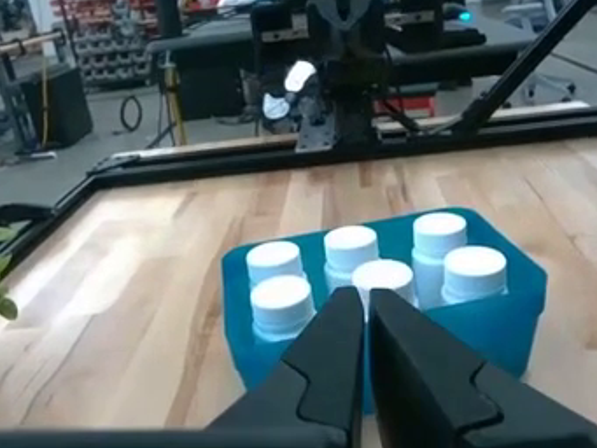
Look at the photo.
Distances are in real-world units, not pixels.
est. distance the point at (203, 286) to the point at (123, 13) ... 454.1 cm
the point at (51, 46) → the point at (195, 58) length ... 365.5 cm
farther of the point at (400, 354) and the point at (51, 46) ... the point at (51, 46)
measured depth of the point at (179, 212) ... 66.9 cm
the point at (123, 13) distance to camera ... 449.2 cm
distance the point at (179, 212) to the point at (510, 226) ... 36.8 cm
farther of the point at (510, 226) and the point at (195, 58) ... the point at (195, 58)
